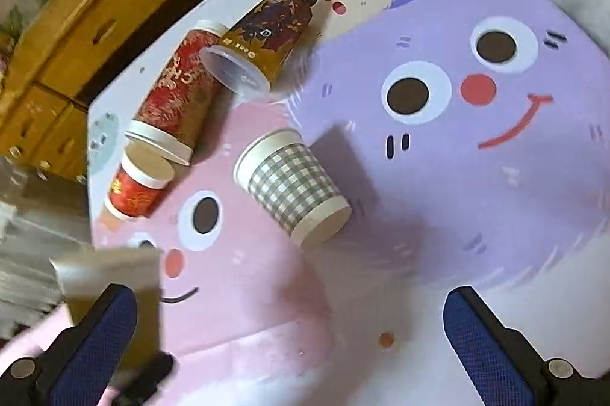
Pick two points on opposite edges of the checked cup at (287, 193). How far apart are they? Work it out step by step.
Physical size ≈ 6.6 cm
Edge pixels: (268, 213), (319, 163)
Apparent size = sqrt((319 - 268)^2 + (213 - 163)^2) = 71 px
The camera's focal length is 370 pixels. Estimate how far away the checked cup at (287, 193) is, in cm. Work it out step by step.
Distance from the camera = focal length * physical size / apparent size = 370 * 6.6 / 71 = 34.4 cm
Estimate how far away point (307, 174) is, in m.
0.331
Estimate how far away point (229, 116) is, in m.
0.489
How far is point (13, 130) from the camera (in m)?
1.030
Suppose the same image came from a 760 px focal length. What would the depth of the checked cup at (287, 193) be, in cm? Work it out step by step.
Distance from the camera = focal length * physical size / apparent size = 760 * 6.6 / 71 = 70.6 cm
